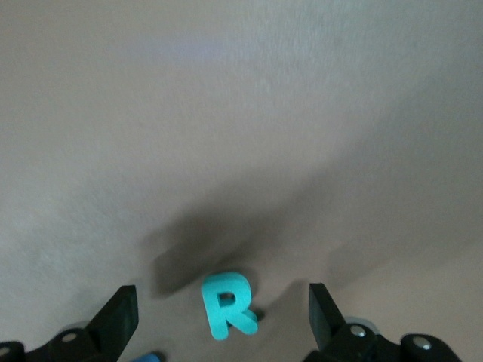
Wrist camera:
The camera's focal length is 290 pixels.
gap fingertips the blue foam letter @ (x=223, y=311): 12 millimeters
